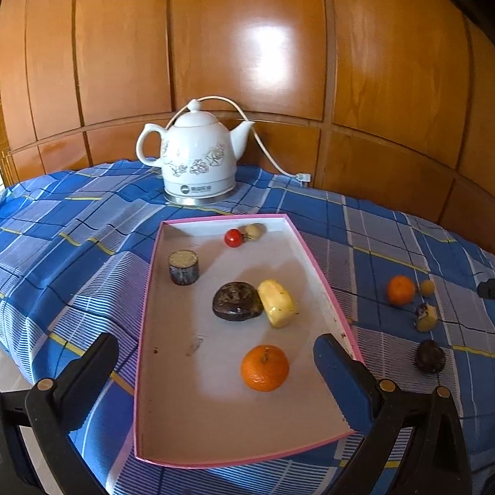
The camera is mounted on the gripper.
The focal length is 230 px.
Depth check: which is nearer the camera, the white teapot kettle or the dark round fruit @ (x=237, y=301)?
The dark round fruit is the nearer one.
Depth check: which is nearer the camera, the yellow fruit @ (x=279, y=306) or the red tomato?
The yellow fruit is the nearer one.
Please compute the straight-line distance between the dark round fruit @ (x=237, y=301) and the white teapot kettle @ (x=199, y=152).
Just about 27.7 centimeters.
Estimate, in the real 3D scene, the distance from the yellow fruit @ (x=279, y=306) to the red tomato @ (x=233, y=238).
I get 12.8 centimeters.
